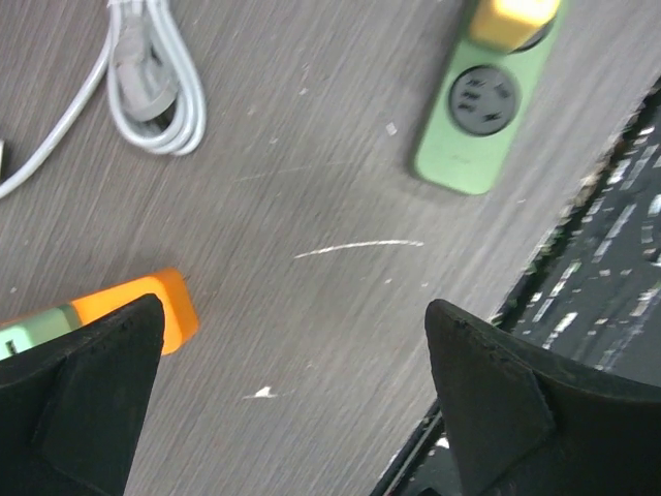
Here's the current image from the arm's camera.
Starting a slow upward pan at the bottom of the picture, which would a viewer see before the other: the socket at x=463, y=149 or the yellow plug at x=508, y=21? the socket
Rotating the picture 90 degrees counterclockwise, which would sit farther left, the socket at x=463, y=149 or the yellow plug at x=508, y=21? the yellow plug
